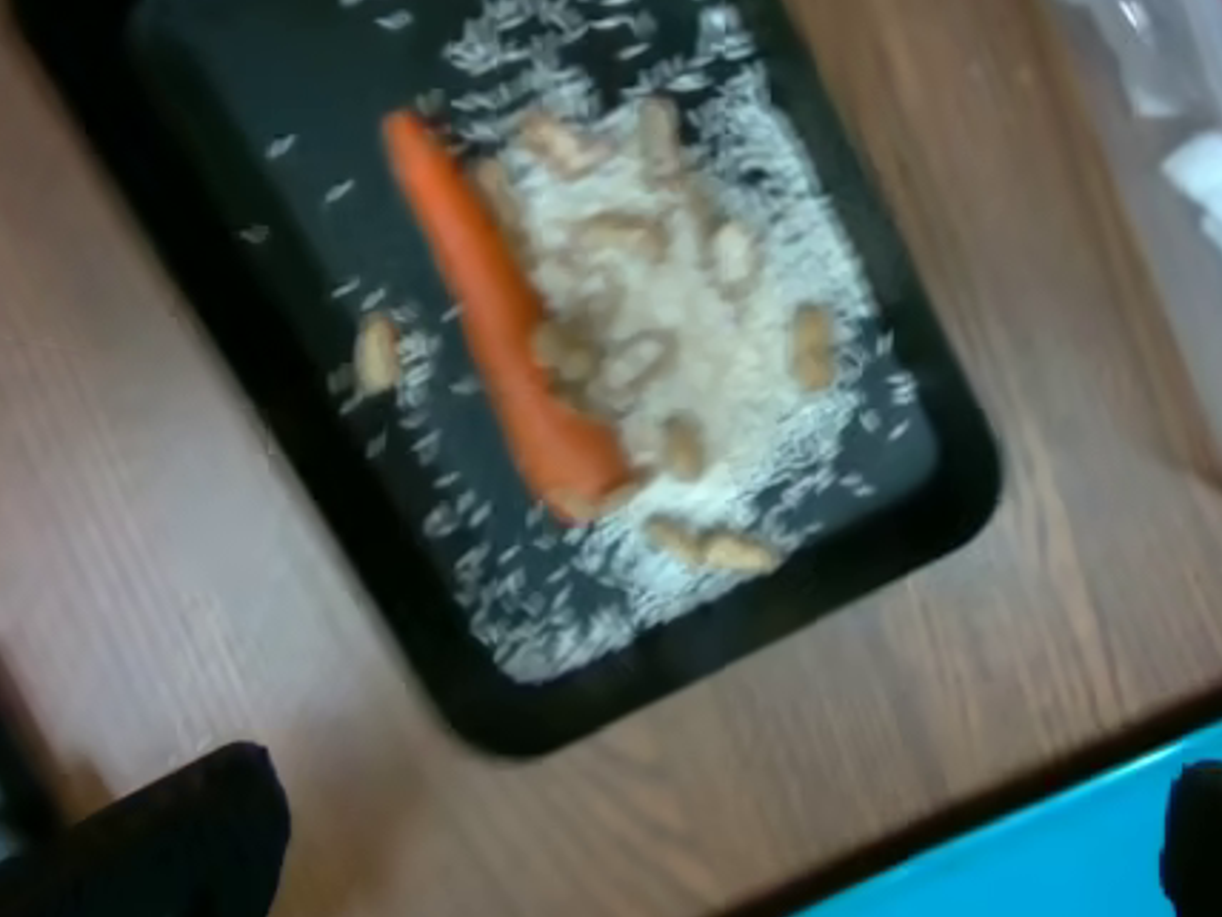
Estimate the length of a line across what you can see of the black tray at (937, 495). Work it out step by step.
True span ≈ 20.4 cm
Edges: (239, 376), (821, 77)
Span in pixels = sqrt((821 - 239)^2 + (376 - 77)^2) = 654 px
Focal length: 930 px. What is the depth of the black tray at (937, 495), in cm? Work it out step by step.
Depth = focal length * true span / span in pixels = 930 * 20.4 / 654 = 29.0 cm
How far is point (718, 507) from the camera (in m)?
0.309
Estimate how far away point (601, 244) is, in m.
0.289
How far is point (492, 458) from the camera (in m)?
0.308
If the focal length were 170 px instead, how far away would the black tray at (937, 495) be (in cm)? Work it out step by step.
Depth = focal length * true span / span in pixels = 170 * 20.4 / 654 = 5.3 cm
